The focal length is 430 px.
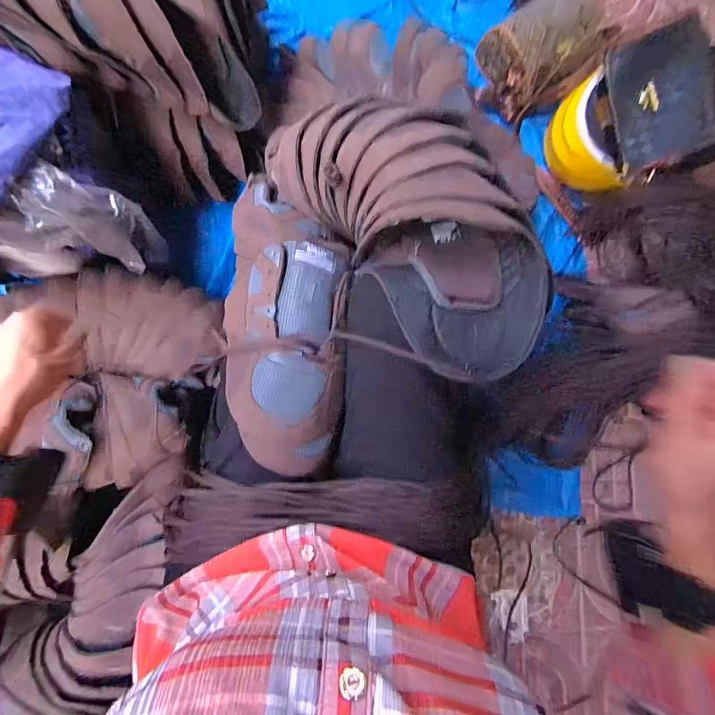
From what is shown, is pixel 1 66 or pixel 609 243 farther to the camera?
pixel 609 243

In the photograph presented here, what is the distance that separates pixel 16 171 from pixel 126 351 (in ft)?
0.875

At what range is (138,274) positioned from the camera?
65.6cm

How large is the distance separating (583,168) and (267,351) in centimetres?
70.3

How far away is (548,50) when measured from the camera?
0.802 meters

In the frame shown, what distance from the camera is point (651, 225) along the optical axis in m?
0.793

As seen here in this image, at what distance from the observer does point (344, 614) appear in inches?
9.90

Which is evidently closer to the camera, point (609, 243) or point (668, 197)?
point (668, 197)

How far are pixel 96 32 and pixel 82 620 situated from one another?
76.9 centimetres

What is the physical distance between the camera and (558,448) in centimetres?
85.3

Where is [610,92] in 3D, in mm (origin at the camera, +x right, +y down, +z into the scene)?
(443, -463, 744)

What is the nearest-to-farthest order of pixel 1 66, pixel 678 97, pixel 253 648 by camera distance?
1. pixel 253 648
2. pixel 1 66
3. pixel 678 97

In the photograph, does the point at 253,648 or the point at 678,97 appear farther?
the point at 678,97

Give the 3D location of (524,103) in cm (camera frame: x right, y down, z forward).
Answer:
(32.9, -50.1, 83.9)

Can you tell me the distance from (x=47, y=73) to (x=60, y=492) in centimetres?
52.1

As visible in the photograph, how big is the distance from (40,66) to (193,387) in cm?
43.1

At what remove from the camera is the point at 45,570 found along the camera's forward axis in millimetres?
590

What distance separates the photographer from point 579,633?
33.39 inches

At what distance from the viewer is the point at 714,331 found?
768 mm

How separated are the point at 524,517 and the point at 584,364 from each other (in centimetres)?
33.0

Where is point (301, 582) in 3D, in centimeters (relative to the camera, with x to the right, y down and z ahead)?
(-4.3, 17.0, 32.3)

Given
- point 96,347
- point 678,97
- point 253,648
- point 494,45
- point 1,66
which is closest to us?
point 253,648

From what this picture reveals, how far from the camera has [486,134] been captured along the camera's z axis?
718 millimetres
